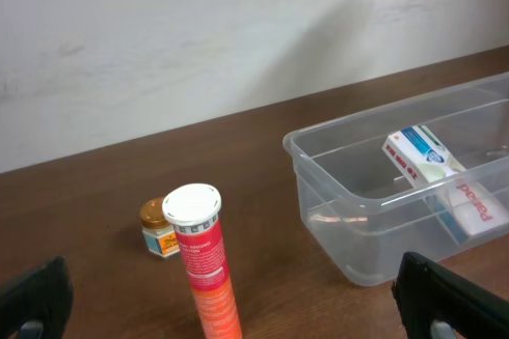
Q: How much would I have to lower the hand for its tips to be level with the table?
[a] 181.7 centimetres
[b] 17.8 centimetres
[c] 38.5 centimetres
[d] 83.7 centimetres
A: [b] 17.8 centimetres
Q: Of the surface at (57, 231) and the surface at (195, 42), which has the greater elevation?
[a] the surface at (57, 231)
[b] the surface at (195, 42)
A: [b] the surface at (195, 42)
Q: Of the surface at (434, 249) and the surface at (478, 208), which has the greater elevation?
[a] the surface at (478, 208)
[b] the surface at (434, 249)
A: [a] the surface at (478, 208)
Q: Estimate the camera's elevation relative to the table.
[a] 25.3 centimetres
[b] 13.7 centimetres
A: [a] 25.3 centimetres
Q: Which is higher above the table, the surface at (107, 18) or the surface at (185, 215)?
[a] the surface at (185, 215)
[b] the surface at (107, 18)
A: [b] the surface at (107, 18)
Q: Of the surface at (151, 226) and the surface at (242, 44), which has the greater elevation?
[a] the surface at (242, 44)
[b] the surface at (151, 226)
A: [a] the surface at (242, 44)
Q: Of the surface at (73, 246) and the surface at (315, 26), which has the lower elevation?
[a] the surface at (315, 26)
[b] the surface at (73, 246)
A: [b] the surface at (73, 246)
